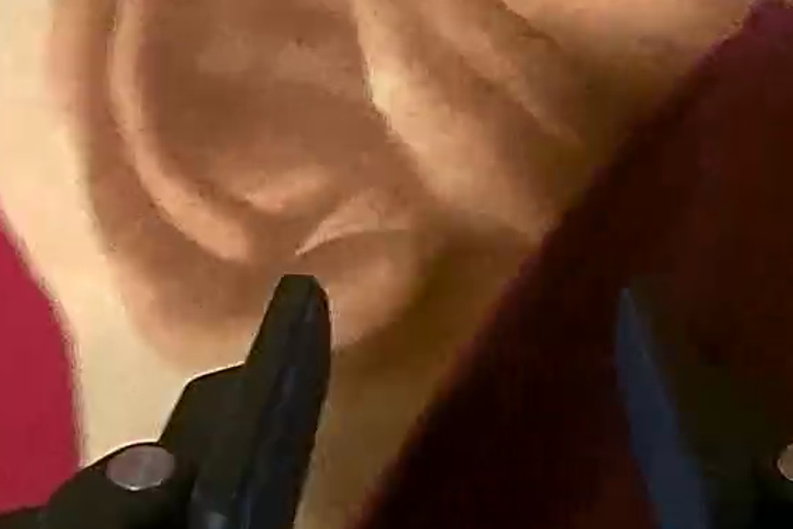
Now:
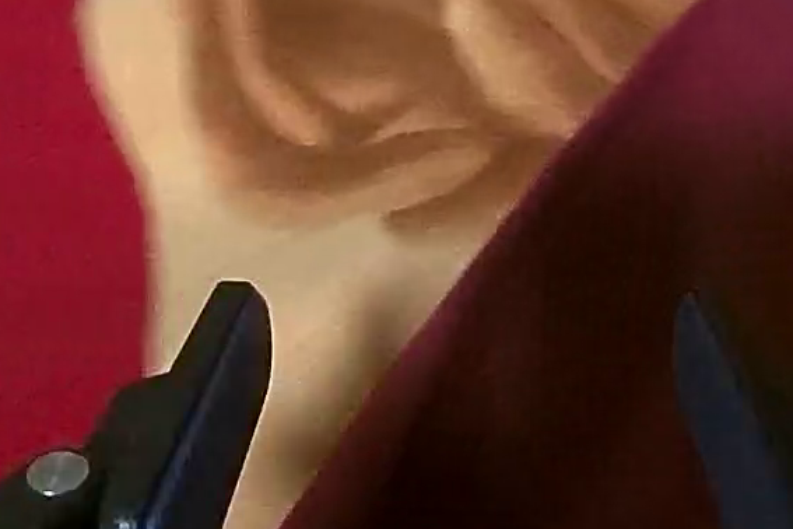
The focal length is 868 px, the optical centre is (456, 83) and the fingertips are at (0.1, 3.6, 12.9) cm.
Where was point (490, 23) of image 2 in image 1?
[422, 90]
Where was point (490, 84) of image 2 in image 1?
[430, 169]
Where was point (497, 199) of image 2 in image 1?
[453, 322]
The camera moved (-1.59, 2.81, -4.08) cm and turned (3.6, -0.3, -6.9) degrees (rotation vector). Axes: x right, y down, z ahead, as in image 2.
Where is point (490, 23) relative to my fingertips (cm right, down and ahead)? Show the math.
In image 1: (422, 90)
Lens distortion: small
With the camera's turn undone = (422, 90) rotated by (-3.6, 0.3, 6.9) degrees = (423, 141)
Shift in y = 141 − 23 = 118 px
Pixels from centre = 141 − 83 = 58 px
Depth = (focal length × move down − pixels from centre × move ahead) / shift = (868 × 2.81 − 58 × (-4.08)) / 118 = (2439.08 − (-236.64)) / 118 = 2675.72 / 118 = 22.7 cm
Right of the camera = (x − centre x) × depth / focal length = (490 − 456) × 22.7 / 868 = 0.9 cm
Down from the camera = (y − centre y) × depth / focal length = (23 − 83) × 22.7 / 868 = -1.6 cm
Offset = (right, down, depth) − fingertips = (0.9, -1.6, 22.7) − (0.1, 3.6, 12.9) = (0.8, -5.2, 9.8) cm
Between the fingers? no
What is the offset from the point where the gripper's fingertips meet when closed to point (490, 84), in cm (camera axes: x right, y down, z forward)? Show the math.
In image 1: (430, 169)
Lens distortion: small
With the camera's turn undone = (430, 169) rotated by (-3.6, 0.3, 6.9) degrees = (421, 221)
Shift in y = 221 − 84 = 137 px
Pixels from centre = 221 − 83 = 138 px
Depth = (focal length × move down − pixels from centre × move ahead) / shift = (868 × 2.81 − 138 × (-4.08)) / 137 = (2439.08 − (-563.04)) / 137 = 3002.12 / 137 = 21.9 cm
Right of the camera = (x − centre x) × depth / focal length = (490 − 456) × 21.9 / 868 = 0.9 cm
Down from the camera = (y − centre y) × depth / focal length = (84 − 83) × 21.9 / 868 = 0.0 cm
Offset = (right, down, depth) − fingertips = (0.9, 0.0, 21.9) − (0.1, 3.6, 12.9) = (0.8, -3.6, 9.0) cm
Between the fingers? no
